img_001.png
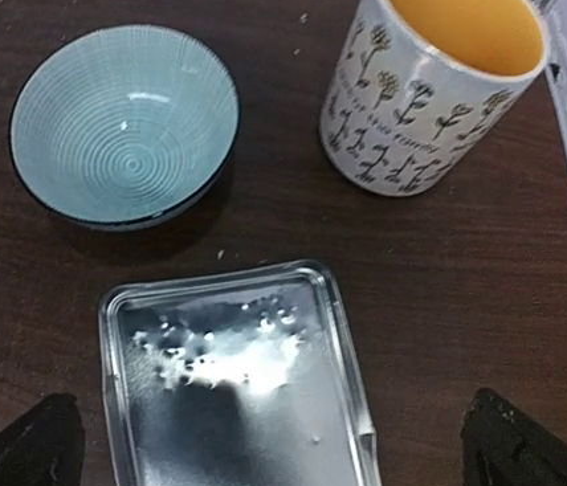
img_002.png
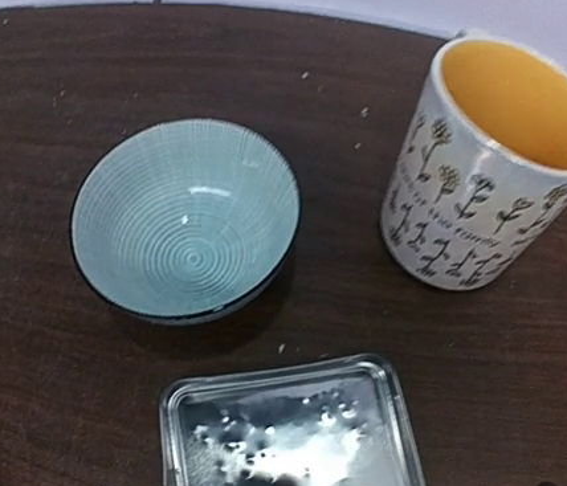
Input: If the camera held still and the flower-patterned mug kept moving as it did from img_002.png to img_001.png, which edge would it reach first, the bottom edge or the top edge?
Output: the top edge
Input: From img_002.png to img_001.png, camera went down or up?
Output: down
